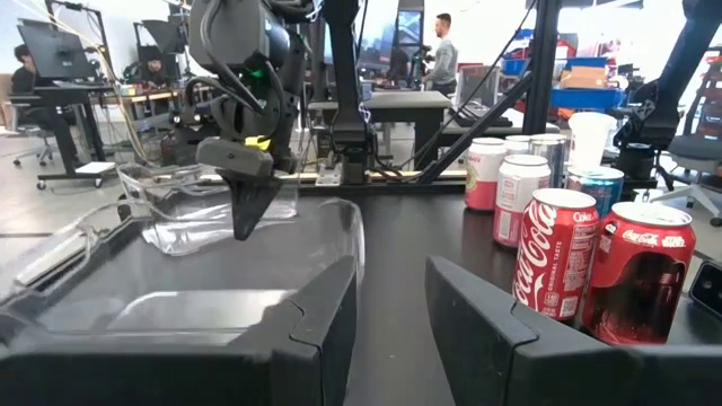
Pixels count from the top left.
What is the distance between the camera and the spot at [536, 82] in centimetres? 70.7
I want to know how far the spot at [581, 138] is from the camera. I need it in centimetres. 358.1
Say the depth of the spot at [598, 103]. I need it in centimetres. 483.1
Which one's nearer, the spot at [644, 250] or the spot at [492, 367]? spot at [492, 367]
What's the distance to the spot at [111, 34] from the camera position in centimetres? 354.8
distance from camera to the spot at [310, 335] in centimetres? 6.1
